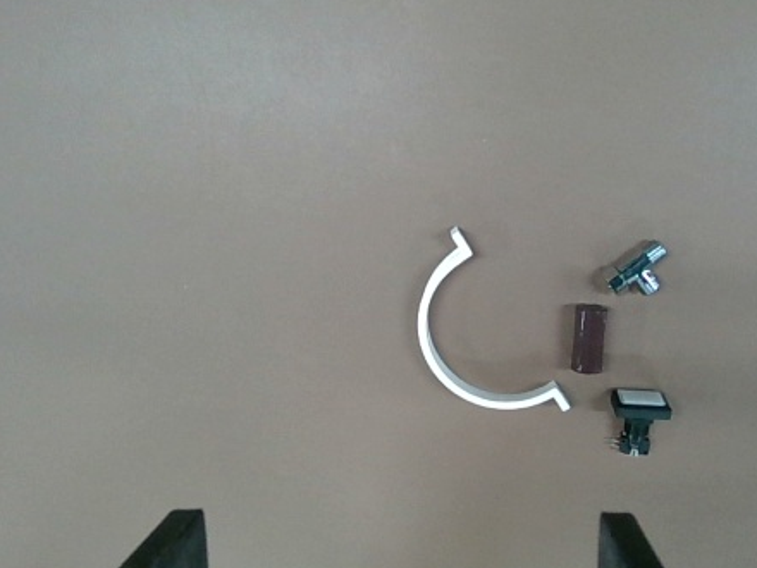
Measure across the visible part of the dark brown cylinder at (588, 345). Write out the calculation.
Actual size ≈ 6.3 cm
Edge pixels: (586, 373), (592, 304)
Apparent size = sqrt((592 - 586)^2 + (373 - 304)^2) = 69 px
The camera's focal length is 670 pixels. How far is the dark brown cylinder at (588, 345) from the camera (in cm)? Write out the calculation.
Distance = focal length * actual size / apparent size = 670 * 6.3 / 69 = 61.2 cm
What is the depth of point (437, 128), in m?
0.601
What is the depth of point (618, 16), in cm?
57.2
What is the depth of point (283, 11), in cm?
58.8
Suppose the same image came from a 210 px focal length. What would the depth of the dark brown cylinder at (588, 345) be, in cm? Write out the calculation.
Distance = focal length * actual size / apparent size = 210 * 6.3 / 69 = 19.2 cm
